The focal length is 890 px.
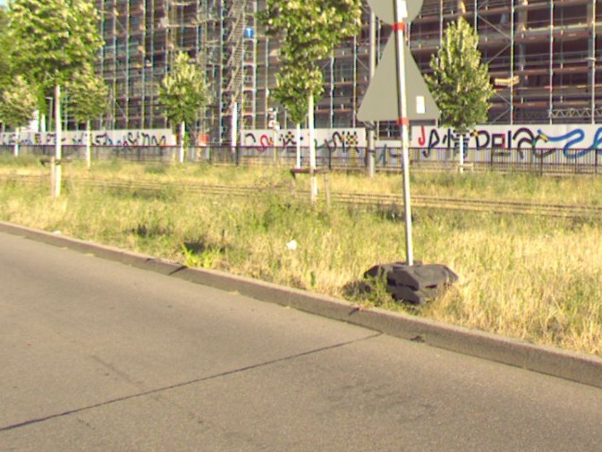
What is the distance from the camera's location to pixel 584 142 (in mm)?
43880

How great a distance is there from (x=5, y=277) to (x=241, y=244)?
249cm

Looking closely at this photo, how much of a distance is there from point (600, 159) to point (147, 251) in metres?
36.2

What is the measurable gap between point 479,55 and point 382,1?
2626 centimetres

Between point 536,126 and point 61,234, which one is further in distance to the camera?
point 536,126

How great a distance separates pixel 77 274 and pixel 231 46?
68.7 meters

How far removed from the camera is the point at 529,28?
6448 cm

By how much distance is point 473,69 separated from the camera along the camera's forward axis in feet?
106

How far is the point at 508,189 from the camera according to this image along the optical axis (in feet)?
93.0

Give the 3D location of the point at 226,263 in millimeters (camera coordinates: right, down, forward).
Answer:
(-713, 364, 9743)

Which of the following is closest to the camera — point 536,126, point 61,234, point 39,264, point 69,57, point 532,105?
point 39,264

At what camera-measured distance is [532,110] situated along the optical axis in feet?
178

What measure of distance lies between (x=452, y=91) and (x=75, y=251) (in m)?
21.9

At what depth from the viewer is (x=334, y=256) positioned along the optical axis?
32.4 ft

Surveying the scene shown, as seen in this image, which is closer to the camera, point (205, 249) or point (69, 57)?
point (205, 249)

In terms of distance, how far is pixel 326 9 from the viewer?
50.3 ft

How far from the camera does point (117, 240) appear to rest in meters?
12.4

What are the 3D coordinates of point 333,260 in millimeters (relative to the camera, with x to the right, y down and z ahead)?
(371, 351, 9613)

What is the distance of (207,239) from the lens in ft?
38.2

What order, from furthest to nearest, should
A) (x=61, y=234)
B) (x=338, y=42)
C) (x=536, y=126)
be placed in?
1. (x=536, y=126)
2. (x=338, y=42)
3. (x=61, y=234)

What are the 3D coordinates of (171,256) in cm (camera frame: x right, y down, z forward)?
(-137, 30, 1053)

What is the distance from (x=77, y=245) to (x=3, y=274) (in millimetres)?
2166

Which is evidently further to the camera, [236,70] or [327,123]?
[236,70]
